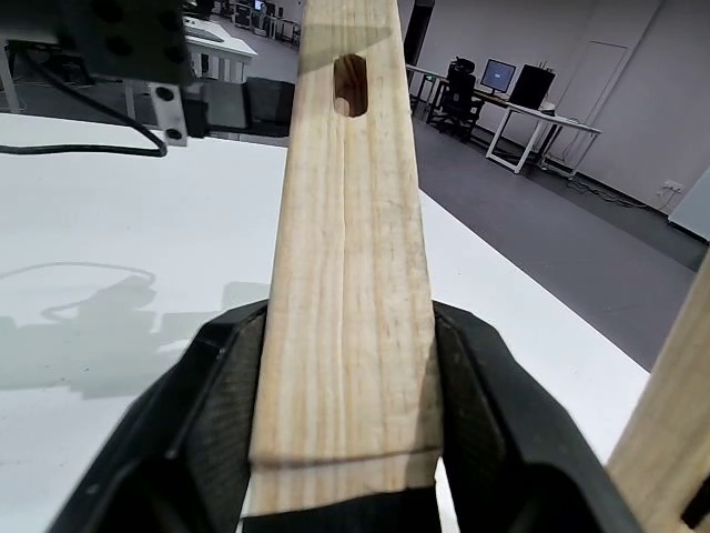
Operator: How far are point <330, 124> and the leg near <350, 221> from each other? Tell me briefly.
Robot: 35 mm
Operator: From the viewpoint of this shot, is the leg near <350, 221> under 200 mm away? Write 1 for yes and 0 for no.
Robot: 1
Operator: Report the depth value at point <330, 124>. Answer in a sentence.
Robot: That's 103 mm.
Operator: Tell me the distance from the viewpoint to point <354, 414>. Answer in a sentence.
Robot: It's roughly 69 mm from the lens.
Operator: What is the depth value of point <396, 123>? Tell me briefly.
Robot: Roughly 105 mm.
